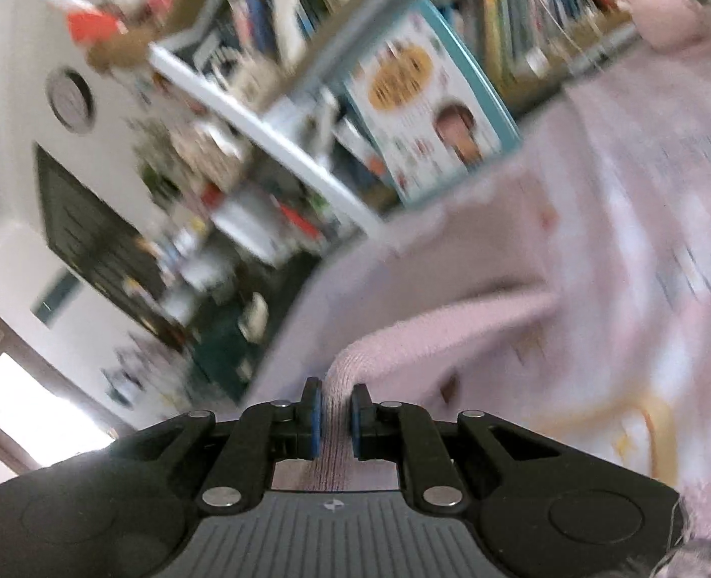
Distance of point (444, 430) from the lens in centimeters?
roughly 8.6 centimetres
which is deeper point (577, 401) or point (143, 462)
point (577, 401)
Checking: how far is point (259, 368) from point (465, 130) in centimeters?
roughly 60.3 centimetres
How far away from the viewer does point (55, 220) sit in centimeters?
roughly 186.1 centimetres
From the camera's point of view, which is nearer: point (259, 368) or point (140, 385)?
point (259, 368)
